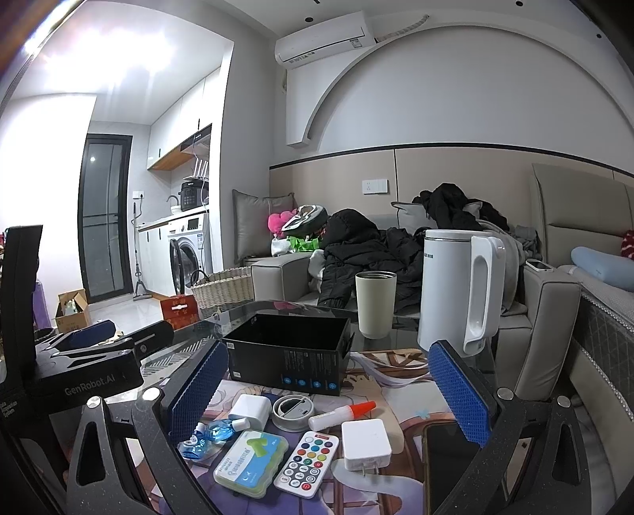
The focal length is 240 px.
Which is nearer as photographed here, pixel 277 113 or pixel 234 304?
pixel 234 304

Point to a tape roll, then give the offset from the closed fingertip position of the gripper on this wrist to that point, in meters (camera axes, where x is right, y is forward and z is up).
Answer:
(292, 411), offset (-0.043, 0.124, -0.125)

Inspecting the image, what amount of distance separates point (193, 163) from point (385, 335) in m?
2.951

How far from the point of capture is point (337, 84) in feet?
4.870

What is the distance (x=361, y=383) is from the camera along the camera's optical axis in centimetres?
33.3

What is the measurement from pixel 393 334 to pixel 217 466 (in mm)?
416

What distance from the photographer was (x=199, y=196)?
1.719 m

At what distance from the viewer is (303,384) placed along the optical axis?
31.1 cm

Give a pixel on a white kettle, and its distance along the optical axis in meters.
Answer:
[460, 289], 0.359 meters

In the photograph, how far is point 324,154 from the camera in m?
1.626

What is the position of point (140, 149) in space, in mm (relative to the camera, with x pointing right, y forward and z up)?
(-2487, 2161, 1666)

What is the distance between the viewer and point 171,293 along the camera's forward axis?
212.0 cm

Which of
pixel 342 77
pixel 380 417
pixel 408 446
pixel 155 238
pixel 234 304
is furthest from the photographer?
pixel 155 238

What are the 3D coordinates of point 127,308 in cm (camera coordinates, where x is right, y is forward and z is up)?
(-223.8, 200.2, -36.8)

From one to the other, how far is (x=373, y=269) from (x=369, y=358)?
2.173 feet

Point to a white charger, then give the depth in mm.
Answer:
(250, 410), 238 mm

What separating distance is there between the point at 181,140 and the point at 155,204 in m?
1.131

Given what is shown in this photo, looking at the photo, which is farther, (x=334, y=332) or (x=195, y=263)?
(x=195, y=263)

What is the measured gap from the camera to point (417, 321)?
1.816 ft

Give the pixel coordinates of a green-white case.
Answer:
[252, 462]

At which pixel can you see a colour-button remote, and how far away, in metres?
(307, 462), 0.184 metres

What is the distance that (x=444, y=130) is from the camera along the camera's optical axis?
1.224 meters

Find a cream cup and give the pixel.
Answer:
(375, 303)
